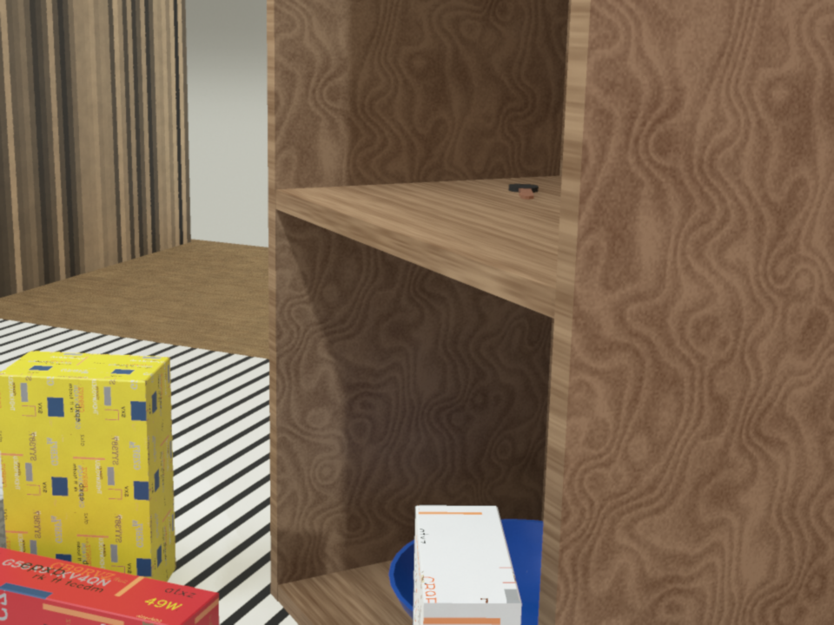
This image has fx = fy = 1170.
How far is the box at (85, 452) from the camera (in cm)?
77.8
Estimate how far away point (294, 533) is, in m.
0.79
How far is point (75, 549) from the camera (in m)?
0.78
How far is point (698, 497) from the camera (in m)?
0.52
